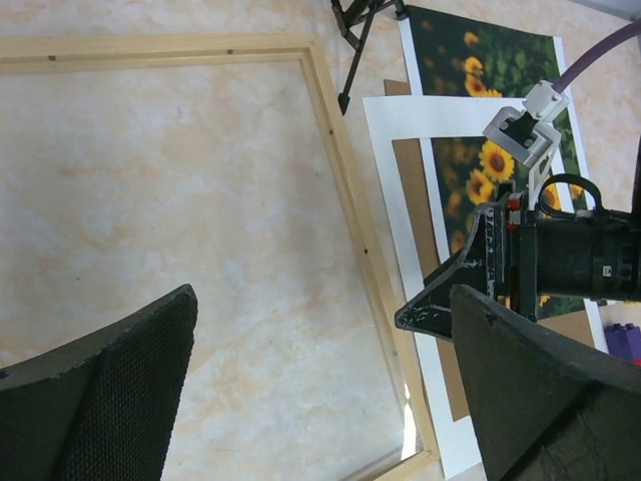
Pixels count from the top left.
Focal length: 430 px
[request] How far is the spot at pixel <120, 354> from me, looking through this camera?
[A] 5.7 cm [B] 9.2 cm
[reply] [B] 9.2 cm
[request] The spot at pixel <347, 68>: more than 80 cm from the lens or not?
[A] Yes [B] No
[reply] [B] No
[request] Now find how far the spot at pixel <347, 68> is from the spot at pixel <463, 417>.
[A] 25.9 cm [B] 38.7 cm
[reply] [B] 38.7 cm
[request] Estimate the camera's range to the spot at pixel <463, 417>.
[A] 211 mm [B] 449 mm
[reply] [B] 449 mm
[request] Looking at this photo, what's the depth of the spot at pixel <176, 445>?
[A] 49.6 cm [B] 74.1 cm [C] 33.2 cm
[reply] [C] 33.2 cm
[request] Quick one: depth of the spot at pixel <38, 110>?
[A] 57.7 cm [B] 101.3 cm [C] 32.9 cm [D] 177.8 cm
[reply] [C] 32.9 cm
